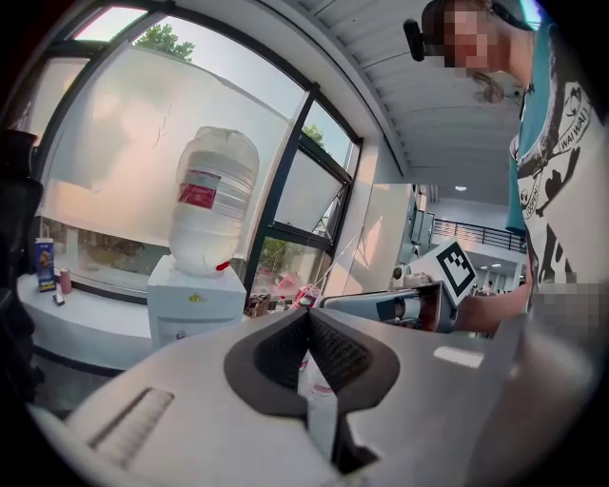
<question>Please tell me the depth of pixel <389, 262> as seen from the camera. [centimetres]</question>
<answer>Looks like 116.4 centimetres.</answer>
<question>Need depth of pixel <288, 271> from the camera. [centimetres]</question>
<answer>I'd estimate 157.4 centimetres.</answer>
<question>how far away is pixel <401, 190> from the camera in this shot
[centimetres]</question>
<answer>Approximately 119.3 centimetres.</answer>
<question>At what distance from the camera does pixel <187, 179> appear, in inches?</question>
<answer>I'd say 12.5 inches.</answer>
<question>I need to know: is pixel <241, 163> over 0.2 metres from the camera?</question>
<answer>Yes.</answer>
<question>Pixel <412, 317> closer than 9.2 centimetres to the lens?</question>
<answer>No.</answer>
